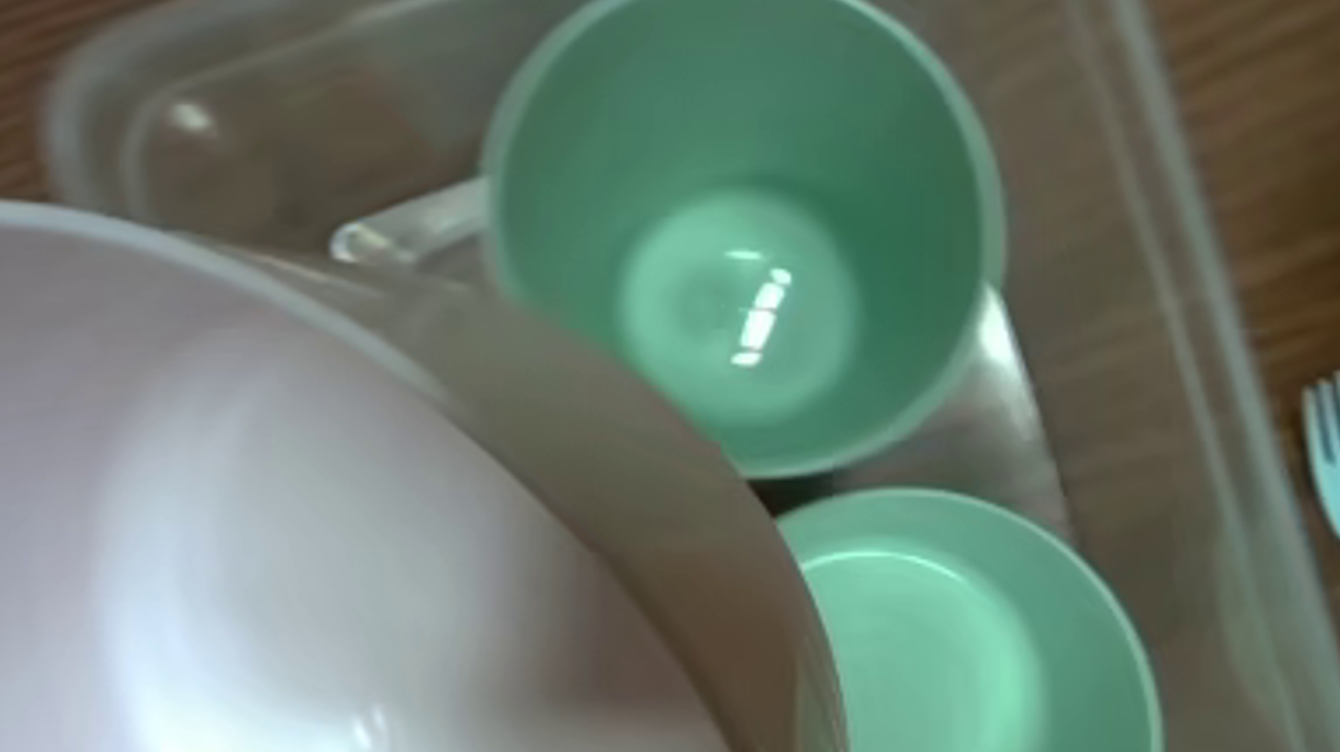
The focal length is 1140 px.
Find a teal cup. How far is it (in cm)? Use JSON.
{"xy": [736, 148], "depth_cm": 23.2}
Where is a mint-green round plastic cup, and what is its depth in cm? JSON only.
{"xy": [998, 701], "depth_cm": 29.6}
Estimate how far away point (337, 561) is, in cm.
13.0
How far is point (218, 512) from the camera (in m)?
0.128
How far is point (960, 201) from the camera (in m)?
0.183
